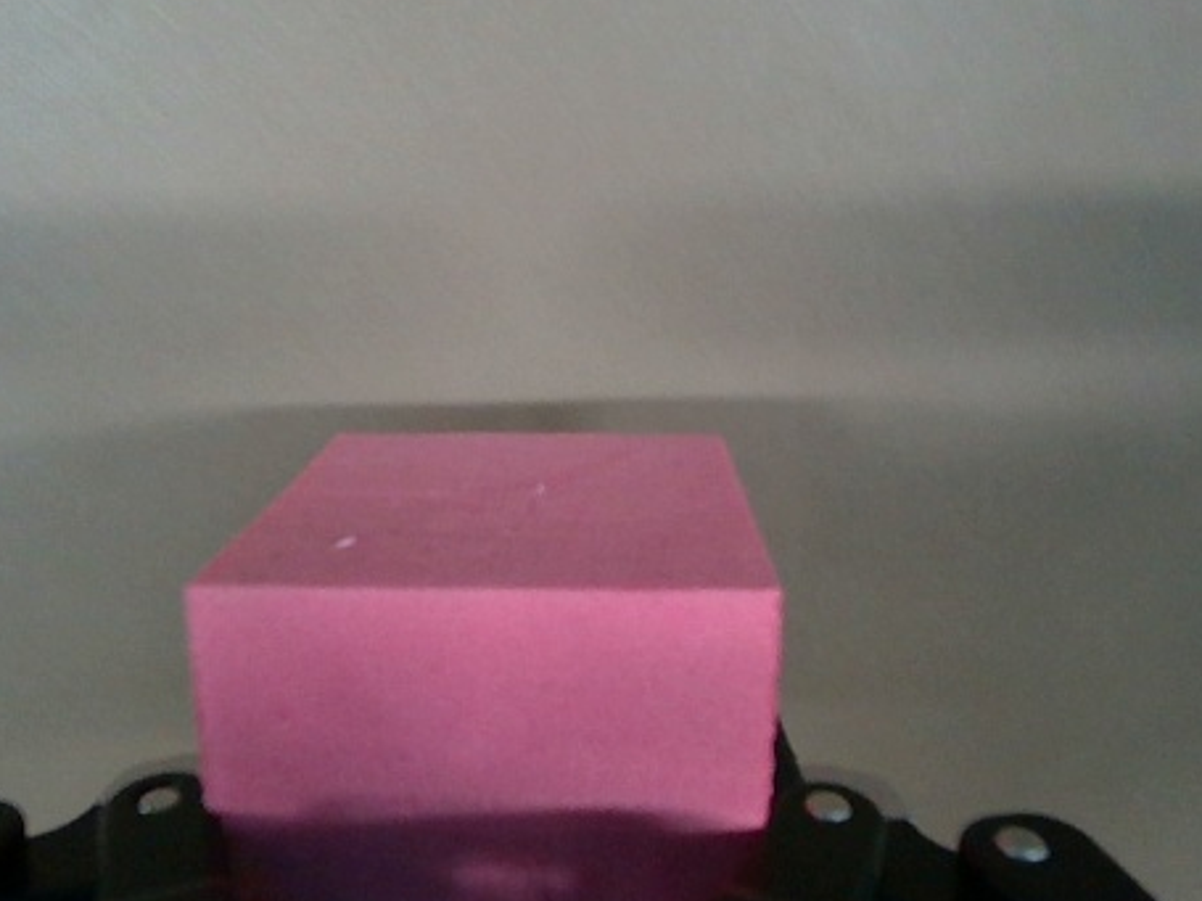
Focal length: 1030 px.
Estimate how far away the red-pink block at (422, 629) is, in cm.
10.3
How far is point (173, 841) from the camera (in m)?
0.105
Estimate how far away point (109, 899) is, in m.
0.092
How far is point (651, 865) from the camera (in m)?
0.106
